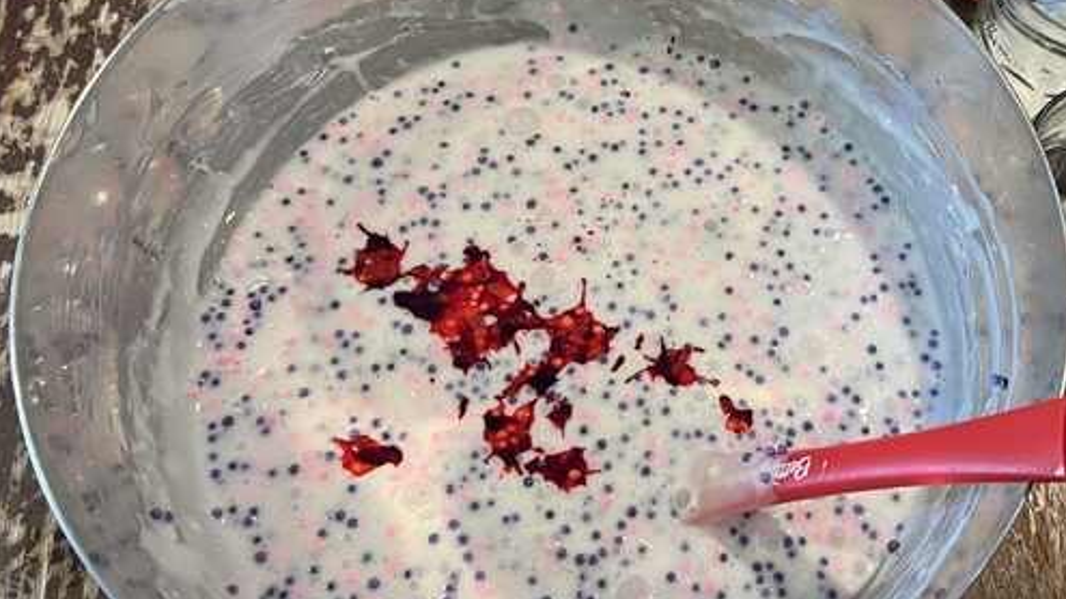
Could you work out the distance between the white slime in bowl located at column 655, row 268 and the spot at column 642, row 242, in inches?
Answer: 0.5 in
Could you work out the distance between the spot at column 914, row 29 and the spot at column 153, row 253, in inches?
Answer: 10.8 in
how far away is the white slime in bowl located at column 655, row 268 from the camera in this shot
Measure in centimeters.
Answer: 69.9 cm
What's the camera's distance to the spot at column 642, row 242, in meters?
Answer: 0.704 m
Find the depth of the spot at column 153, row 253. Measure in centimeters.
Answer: 66.9 cm
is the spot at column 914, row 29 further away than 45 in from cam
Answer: no
